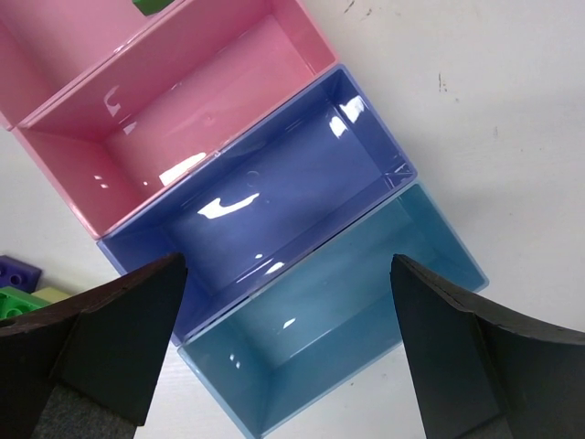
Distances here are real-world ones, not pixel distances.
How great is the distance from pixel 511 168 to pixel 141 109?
277 mm

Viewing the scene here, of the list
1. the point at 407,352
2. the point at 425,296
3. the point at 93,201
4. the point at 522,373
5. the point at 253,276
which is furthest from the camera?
the point at 253,276

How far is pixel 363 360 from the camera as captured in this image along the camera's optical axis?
0.212 metres

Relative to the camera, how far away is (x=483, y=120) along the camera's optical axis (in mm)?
263

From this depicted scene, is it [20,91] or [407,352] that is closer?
[407,352]

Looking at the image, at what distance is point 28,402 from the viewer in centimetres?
6.7

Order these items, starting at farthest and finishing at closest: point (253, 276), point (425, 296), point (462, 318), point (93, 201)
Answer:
point (253, 276)
point (93, 201)
point (425, 296)
point (462, 318)

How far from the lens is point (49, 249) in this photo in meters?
0.270

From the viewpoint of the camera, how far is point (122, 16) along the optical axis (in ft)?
0.830

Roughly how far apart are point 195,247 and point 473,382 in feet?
0.736

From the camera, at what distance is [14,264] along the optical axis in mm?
264

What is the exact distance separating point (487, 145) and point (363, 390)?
21.1 centimetres

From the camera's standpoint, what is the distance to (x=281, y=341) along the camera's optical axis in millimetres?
276

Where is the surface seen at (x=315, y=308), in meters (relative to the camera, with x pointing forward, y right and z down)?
(0.274, 0.012, 0.070)

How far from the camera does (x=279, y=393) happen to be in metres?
0.240

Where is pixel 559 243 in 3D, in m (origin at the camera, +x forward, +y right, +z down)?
(0.272, 0.198, 0.021)

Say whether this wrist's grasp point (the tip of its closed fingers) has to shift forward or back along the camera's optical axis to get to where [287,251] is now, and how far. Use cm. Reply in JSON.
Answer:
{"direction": "forward", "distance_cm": 8.9}

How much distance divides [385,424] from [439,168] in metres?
0.206

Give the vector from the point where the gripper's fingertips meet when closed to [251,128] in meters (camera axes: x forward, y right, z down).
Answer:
(0.045, -0.020, -0.067)

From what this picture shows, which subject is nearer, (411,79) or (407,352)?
(407,352)

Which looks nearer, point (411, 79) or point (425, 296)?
point (425, 296)

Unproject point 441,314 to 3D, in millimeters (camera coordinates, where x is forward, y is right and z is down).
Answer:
(95, 38, 26)

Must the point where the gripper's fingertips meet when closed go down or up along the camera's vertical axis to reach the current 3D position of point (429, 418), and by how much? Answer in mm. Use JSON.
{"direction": "down", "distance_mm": 40}

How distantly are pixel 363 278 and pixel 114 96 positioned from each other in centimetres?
21.1

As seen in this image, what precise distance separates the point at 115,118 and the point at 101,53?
0.051 meters

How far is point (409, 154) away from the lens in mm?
265

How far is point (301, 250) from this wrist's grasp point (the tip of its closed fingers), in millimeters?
62
